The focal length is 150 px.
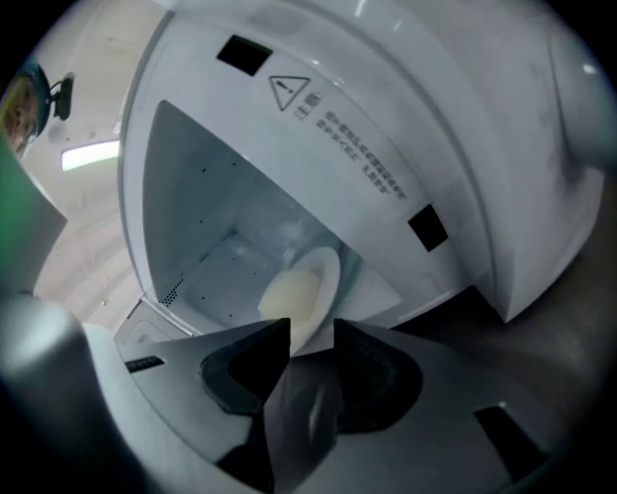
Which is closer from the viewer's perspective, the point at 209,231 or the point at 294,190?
the point at 294,190

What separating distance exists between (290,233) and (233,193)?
0.531 ft

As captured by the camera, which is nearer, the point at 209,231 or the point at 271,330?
the point at 271,330

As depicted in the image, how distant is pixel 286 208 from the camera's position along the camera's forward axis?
33.9cm

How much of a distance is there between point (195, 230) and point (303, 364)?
0.277m

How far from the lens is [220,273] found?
0.983 feet

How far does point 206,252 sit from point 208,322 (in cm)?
15.0

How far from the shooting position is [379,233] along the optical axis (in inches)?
2.45

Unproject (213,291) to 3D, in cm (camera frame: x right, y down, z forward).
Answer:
(-19.5, 9.0, 26.9)

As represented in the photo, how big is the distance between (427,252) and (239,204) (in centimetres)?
35.4

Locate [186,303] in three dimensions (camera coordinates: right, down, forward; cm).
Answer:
(-22.3, 10.2, 21.9)

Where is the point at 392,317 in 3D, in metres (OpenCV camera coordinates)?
(0.062, 0.052, 0.096)

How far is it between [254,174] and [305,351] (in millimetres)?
321

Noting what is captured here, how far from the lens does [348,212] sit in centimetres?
6.0

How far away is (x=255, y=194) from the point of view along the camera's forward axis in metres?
0.327

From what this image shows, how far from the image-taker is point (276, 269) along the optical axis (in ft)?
1.330

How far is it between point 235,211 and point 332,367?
0.351m

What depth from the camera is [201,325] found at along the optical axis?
0.216 m

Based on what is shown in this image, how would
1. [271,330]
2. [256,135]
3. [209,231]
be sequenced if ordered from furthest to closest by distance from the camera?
1. [209,231]
2. [271,330]
3. [256,135]

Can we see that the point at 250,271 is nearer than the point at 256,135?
No

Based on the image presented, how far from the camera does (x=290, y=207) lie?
33.6cm

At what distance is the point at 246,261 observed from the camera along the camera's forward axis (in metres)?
0.364

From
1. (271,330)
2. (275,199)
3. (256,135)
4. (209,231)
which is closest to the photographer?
(256,135)
